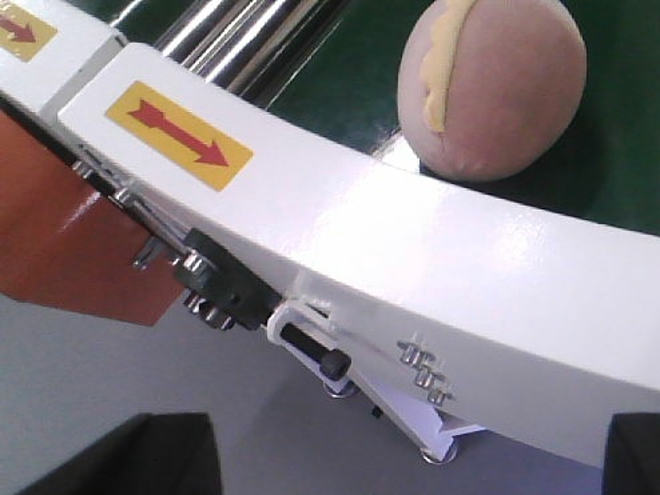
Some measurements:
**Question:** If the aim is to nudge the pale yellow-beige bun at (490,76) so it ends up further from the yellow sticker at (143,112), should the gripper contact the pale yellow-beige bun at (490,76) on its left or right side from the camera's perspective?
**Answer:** left

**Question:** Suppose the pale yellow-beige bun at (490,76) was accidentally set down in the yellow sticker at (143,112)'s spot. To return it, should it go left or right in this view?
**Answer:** right

